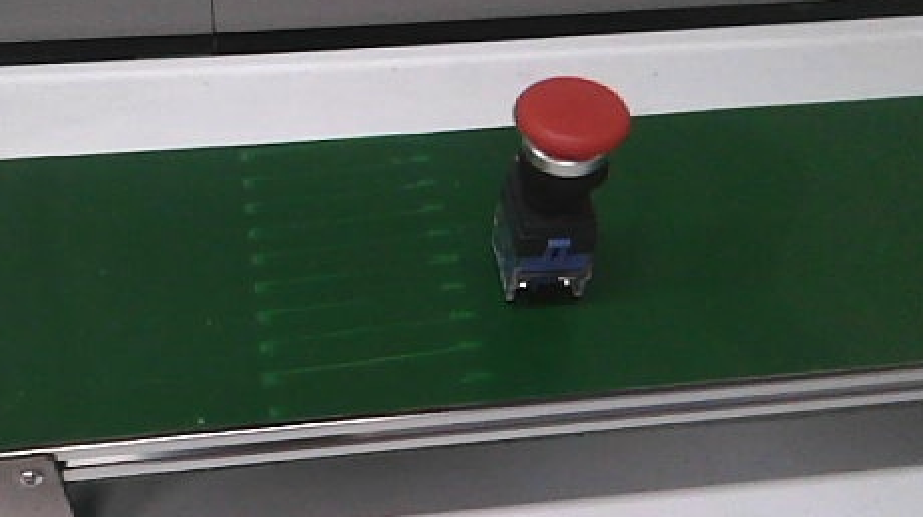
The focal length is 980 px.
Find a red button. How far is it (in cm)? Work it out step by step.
Pixel: (568, 117)
Edges: (516, 120), (629, 120)
Apparent size = 629 - 516 = 113 px
Real size ≈ 3.5 cm
Distance = focal length · real size / apparent size = 980 · 3.5 / 113 = 30.4 cm
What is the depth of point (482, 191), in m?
0.404
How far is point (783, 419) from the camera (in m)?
0.424
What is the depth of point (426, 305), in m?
0.365
